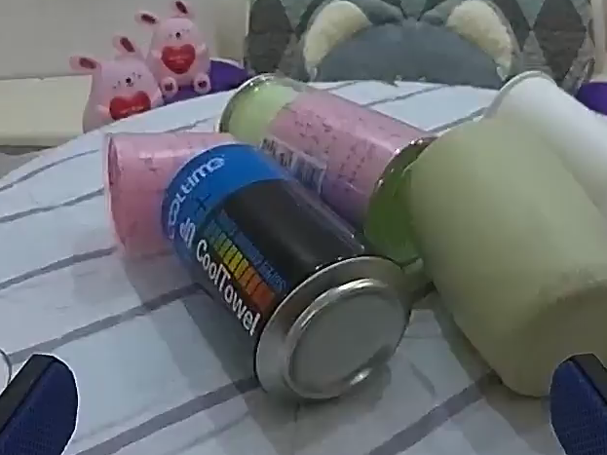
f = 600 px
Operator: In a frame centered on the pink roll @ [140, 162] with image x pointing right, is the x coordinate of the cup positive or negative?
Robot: positive
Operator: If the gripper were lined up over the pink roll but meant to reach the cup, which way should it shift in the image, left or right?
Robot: right
